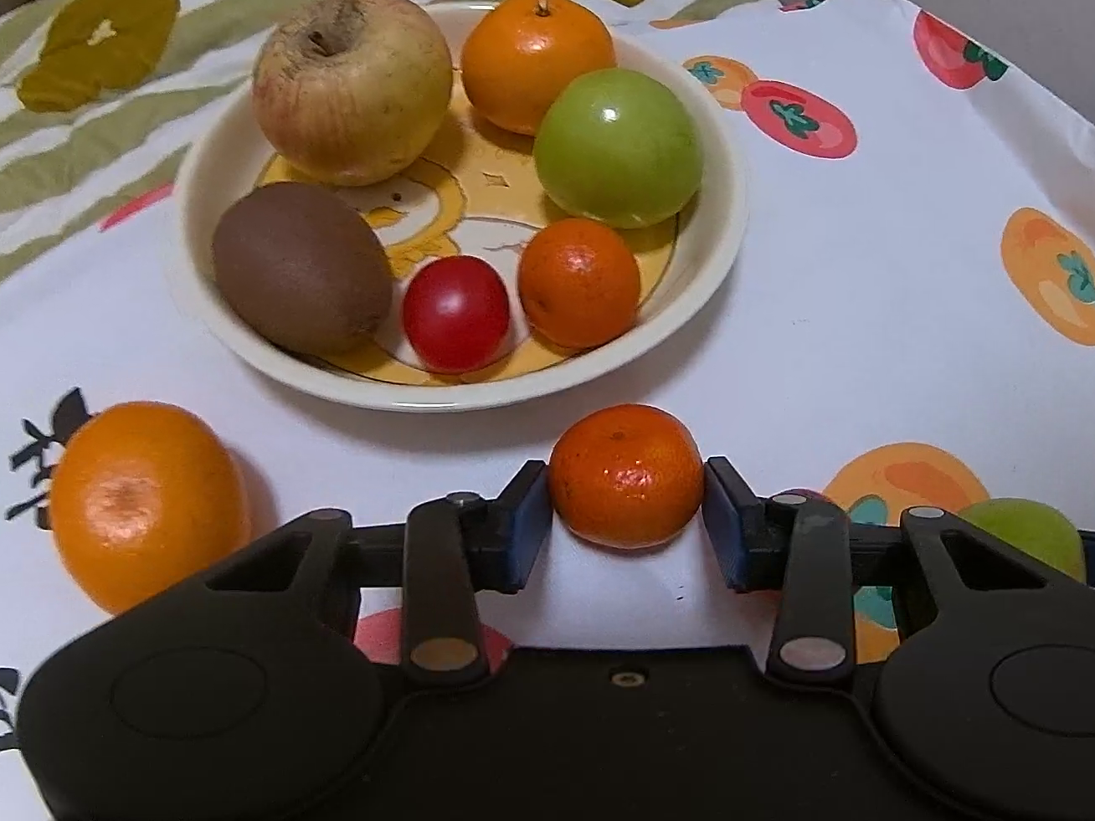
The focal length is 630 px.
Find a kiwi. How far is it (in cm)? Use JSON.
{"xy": [300, 268], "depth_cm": 15.4}
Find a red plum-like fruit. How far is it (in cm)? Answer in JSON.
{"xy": [455, 314], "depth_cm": 16.5}
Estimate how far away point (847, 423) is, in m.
0.200
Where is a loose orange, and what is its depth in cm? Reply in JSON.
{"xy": [144, 506], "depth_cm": 10.8}
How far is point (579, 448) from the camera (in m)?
0.148
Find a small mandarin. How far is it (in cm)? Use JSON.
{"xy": [579, 280], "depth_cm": 17.0}
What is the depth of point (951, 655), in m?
0.056
